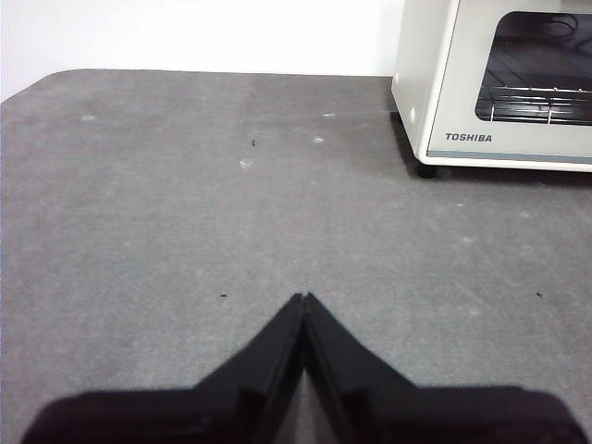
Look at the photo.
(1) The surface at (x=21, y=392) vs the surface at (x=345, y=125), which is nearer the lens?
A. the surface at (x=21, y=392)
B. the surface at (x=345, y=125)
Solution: A
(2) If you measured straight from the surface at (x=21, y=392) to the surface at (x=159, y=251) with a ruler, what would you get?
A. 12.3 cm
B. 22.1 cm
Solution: A
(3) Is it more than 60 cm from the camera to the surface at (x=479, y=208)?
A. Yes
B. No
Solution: B
